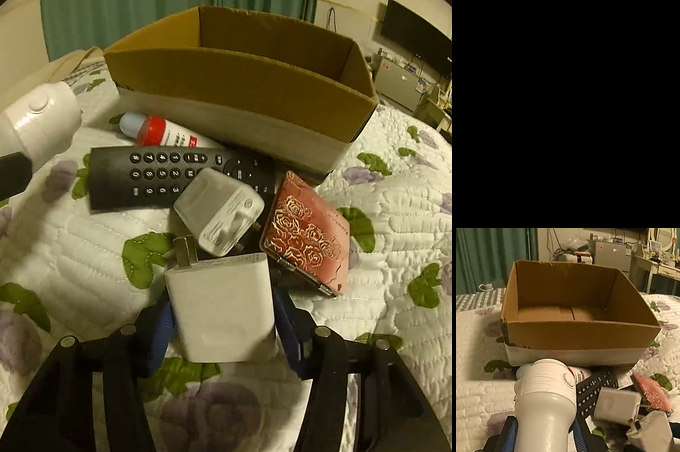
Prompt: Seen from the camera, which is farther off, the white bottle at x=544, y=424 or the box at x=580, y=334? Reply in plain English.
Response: It would be the box.

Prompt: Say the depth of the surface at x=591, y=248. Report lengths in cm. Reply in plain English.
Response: 157.1 cm.

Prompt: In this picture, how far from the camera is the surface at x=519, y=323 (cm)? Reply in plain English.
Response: It's 18.4 cm away.

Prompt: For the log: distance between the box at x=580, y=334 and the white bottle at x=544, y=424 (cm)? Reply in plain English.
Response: About 13.3 cm, straight-line.

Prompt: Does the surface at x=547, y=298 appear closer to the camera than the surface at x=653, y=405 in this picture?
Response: nope

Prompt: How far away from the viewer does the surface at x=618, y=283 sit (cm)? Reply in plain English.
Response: I'd say 35.8 cm.

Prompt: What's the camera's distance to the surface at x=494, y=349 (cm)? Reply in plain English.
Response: Around 28.5 cm.

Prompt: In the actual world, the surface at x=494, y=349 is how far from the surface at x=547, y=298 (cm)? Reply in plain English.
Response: It comes to 15.9 cm.

